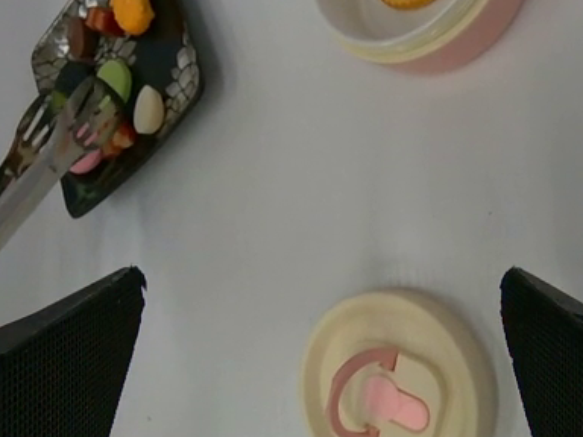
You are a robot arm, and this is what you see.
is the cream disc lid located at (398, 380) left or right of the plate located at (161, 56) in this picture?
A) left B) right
B
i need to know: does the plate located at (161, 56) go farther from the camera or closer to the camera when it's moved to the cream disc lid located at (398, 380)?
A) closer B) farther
A
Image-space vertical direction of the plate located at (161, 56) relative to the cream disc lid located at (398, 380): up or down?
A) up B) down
A
